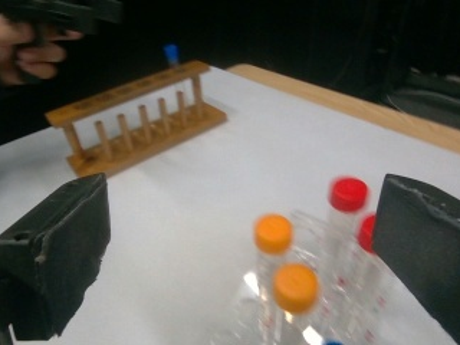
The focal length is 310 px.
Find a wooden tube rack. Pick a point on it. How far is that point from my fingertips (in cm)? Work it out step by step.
Where the fingertips would meet: pixel (234, 190), depth ≈ 11.2 cm
Wooden tube rack: pixel (120, 151), depth ≈ 43.5 cm
Ahead = object depth − fingertip depth = 43.5 − 11.2 = 32.3 cm
Right of the fingertips ≈ -13.3 cm
Down from the fingertips ≈ -3.5 cm
Straight-line distance = √(ahead² + right² + down²) = √(32.3² + (-13.3)² + (-3.5)²) = 35.1 cm
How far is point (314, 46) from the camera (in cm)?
150.8
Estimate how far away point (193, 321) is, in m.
0.25
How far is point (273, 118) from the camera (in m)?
0.50
